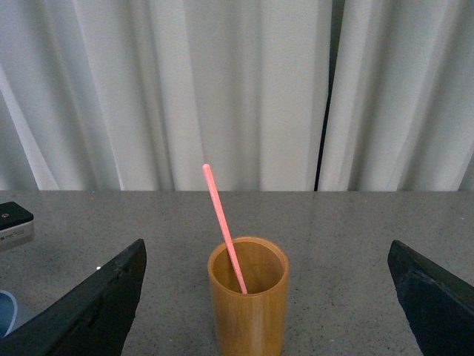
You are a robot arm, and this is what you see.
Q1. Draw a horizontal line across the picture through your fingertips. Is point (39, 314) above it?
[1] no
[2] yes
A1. [1]

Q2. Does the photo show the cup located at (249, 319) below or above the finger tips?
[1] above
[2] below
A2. [2]

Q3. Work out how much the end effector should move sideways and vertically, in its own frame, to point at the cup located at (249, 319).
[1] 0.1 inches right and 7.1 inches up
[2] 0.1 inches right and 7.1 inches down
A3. [2]

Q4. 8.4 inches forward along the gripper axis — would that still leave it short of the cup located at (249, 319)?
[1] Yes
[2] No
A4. [2]

